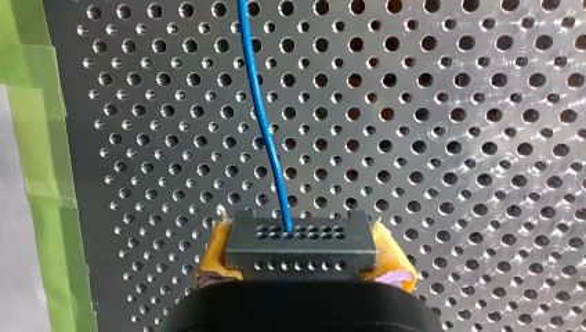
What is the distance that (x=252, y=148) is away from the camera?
0.272 metres

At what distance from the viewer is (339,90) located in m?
0.251

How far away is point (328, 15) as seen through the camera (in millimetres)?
237

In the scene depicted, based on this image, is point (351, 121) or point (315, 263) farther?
point (351, 121)

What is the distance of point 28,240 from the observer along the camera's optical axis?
0.328 meters

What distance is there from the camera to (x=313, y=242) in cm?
11.4

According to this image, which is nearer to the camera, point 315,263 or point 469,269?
point 315,263

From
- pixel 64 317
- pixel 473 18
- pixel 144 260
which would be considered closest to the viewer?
pixel 473 18

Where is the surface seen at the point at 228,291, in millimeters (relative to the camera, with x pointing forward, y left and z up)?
(86, 14, -23)

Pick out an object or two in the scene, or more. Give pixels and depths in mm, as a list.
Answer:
- black plastic connector [300,240]: 115 mm

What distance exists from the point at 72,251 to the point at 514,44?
0.334 meters

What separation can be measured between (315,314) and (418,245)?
21.5cm

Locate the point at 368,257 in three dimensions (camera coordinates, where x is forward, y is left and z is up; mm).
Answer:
(112, -20, -22)

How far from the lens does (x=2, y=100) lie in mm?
287

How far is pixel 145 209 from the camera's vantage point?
0.300m

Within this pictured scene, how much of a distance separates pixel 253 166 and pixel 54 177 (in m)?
0.149

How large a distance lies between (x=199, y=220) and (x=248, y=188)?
4.4cm

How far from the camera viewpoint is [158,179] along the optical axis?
29.0cm
